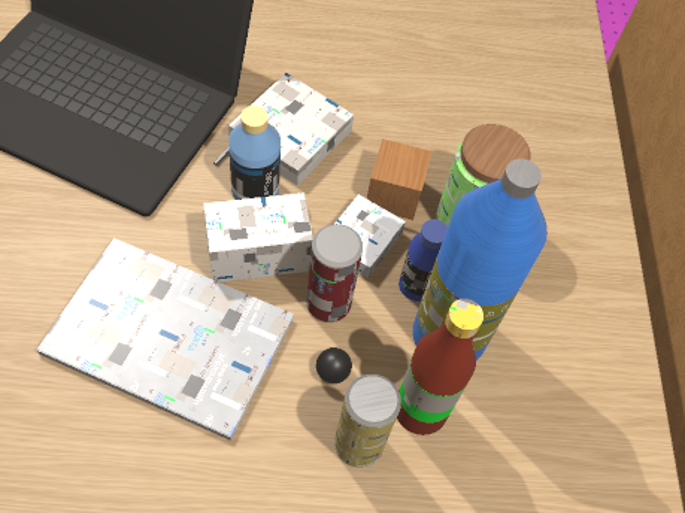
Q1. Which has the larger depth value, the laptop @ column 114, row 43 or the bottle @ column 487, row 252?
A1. the laptop

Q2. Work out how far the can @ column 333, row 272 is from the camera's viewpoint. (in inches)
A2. 33.2 inches

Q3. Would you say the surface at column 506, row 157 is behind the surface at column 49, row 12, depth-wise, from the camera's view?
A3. no

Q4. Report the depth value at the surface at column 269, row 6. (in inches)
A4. 47.4 inches

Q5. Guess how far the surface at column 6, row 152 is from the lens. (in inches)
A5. 40.5 inches

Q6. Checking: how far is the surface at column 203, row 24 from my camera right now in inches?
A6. 41.5 inches

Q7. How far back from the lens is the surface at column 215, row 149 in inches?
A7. 41.8 inches

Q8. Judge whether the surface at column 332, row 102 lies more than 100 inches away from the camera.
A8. no

